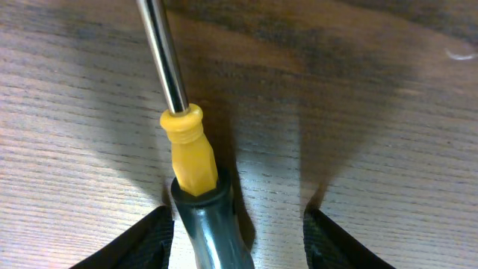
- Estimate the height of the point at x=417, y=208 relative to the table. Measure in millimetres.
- 0 mm
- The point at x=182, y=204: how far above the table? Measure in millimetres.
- 17 mm
